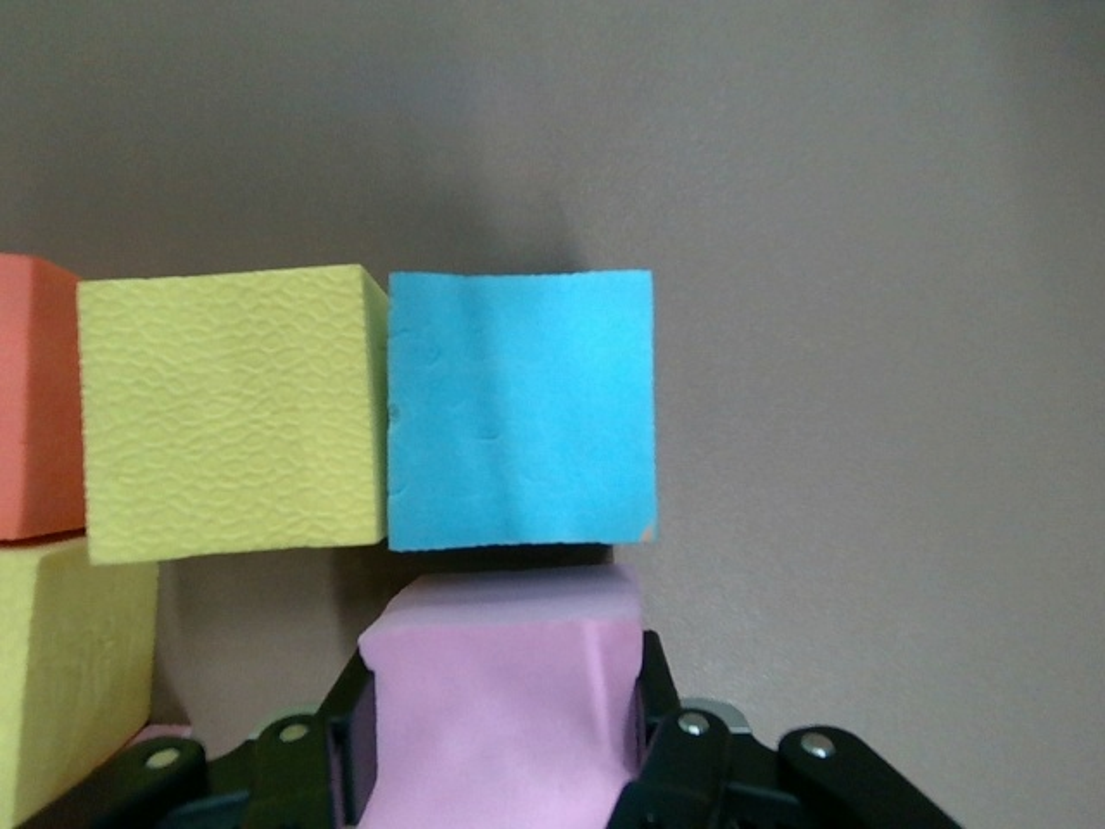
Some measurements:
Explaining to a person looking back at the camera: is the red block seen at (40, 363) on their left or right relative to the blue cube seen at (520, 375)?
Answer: right
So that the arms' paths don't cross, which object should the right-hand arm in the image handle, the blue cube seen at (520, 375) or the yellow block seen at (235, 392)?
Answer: the blue cube
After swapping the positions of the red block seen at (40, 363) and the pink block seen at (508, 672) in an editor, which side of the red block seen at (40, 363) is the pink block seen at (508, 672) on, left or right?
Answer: left
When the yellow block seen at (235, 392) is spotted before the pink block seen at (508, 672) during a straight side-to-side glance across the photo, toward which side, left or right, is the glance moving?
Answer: right
